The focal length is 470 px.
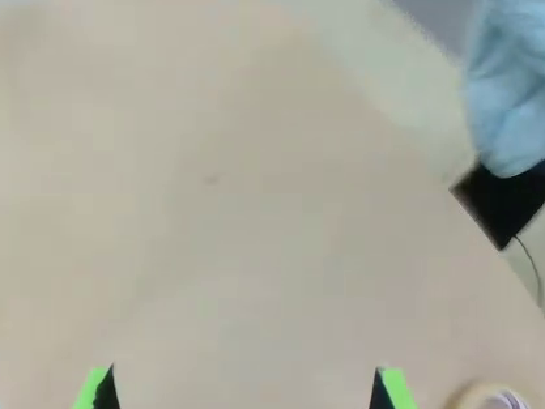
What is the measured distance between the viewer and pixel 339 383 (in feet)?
1.50

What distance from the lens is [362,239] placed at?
531 mm

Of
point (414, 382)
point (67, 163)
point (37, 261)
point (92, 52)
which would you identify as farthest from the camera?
point (92, 52)

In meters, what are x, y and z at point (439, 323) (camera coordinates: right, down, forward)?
(0.189, 0.128, 0.486)

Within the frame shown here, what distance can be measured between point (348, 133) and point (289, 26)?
0.715 feet

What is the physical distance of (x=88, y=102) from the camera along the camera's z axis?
2.065 ft

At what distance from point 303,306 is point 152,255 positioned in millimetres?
182

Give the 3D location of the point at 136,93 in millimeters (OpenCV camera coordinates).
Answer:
(-190, -161, 633)

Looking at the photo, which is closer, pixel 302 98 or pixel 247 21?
pixel 302 98

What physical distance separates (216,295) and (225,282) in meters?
0.02

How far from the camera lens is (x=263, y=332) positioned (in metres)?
0.48

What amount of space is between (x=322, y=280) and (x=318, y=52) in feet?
1.13

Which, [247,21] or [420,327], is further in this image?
[247,21]

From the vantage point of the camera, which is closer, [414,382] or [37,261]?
[414,382]

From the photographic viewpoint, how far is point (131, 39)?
27.11 inches

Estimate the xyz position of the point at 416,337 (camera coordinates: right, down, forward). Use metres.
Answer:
(0.159, 0.141, 0.479)

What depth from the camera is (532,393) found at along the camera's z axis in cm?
44.6

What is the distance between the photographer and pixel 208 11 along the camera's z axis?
0.71m

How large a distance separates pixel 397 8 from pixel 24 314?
2061 mm

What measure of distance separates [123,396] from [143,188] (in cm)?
25.0

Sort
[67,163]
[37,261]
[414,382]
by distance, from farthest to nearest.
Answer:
[67,163] → [37,261] → [414,382]

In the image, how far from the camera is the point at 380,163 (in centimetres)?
57.7

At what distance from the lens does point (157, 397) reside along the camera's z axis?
0.45 meters
